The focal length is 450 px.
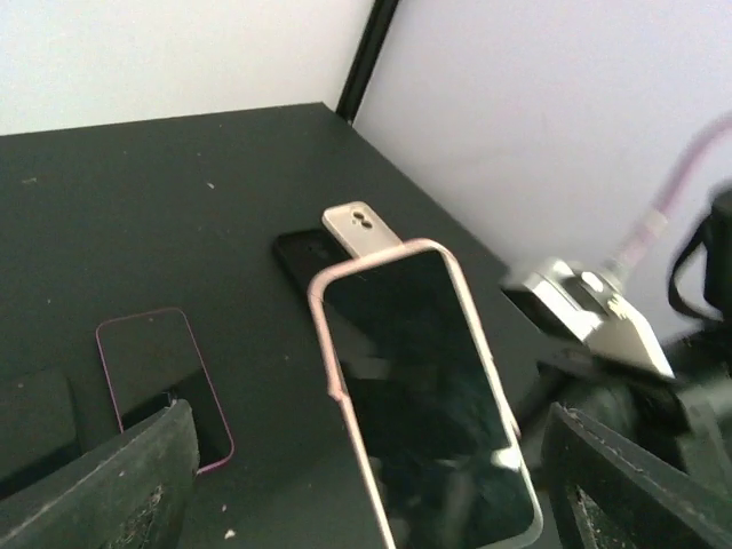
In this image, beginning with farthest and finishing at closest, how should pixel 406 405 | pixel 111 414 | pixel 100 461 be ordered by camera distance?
pixel 111 414, pixel 406 405, pixel 100 461

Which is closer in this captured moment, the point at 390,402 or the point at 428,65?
the point at 390,402

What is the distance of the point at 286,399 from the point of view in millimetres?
395

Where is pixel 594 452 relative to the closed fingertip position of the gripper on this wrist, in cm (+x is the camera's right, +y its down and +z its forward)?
(3.7, -0.4, -2.2)

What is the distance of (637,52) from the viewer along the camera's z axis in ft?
1.724

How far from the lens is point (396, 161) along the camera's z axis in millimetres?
823

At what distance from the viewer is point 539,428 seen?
22.8 cm

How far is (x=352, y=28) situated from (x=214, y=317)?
53.1 centimetres

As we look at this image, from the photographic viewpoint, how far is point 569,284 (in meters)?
0.218

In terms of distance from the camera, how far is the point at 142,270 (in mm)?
427

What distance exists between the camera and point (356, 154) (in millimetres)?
712

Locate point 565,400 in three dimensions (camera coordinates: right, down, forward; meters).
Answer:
(0.100, 0.062, 0.226)

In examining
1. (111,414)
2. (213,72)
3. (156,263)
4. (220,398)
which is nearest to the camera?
(111,414)

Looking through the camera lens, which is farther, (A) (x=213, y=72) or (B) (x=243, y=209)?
(A) (x=213, y=72)

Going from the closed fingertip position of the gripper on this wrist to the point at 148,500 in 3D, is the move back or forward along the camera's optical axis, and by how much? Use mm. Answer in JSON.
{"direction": "back", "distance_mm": 17}

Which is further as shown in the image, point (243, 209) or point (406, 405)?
point (243, 209)

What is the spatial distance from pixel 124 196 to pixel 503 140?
0.518 meters

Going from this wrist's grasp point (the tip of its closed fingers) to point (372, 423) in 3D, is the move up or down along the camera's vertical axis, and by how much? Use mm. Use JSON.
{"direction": "down", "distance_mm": 35}

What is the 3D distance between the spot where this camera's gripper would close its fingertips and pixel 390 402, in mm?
120

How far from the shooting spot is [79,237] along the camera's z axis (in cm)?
42.4

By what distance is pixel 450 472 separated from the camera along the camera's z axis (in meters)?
0.208

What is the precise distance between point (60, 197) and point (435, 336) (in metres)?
0.425

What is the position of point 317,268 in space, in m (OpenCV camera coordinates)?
(-0.057, -0.011, 0.514)

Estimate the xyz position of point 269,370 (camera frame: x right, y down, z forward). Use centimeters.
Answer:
(-8.9, 8.4, 40.9)

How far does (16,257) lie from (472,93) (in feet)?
2.006

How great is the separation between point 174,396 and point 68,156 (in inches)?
12.36

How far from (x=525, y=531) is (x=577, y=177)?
53.2 centimetres
